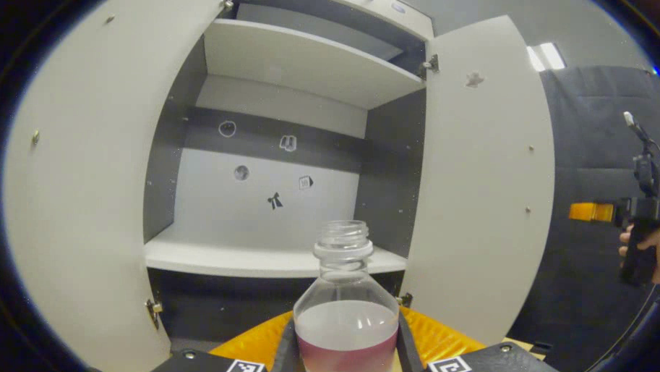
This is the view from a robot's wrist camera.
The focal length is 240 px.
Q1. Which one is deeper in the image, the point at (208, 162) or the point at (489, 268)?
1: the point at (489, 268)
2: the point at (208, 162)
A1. 2: the point at (208, 162)

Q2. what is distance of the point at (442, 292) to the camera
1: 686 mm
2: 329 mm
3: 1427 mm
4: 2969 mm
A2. 2: 329 mm

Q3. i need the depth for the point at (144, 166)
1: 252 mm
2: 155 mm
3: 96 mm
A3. 1: 252 mm

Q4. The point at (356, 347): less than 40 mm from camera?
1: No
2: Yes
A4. 1: No

